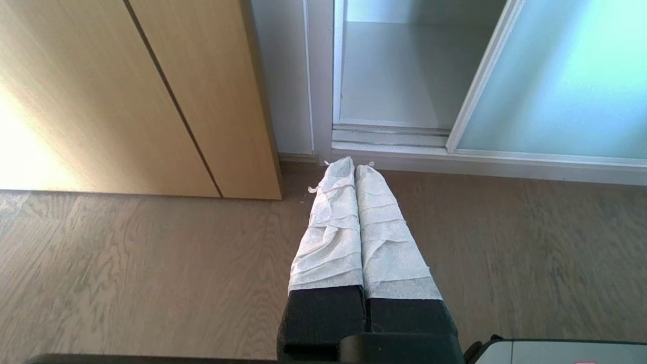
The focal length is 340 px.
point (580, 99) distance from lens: 71 centimeters
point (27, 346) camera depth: 67 centimeters
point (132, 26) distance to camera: 47 centimeters
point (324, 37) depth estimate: 62 centimeters
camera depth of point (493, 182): 90 centimeters
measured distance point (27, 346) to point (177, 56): 67 centimeters
